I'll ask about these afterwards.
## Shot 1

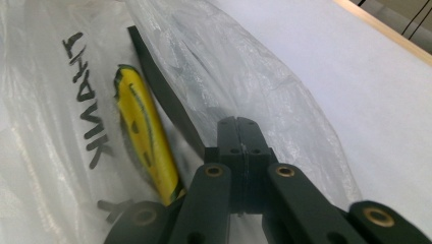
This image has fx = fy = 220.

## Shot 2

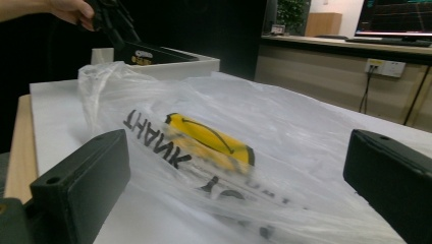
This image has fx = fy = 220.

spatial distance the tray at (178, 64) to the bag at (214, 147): 23.9 cm
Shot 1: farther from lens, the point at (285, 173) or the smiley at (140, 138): the smiley at (140, 138)
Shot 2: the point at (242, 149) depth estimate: 21.4 cm
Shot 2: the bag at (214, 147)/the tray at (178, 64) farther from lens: the tray
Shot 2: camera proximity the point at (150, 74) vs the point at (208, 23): the point at (150, 74)
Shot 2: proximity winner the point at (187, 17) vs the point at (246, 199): the point at (246, 199)
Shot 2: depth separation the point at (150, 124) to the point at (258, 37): 124.1 cm
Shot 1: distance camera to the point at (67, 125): 18.9 cm
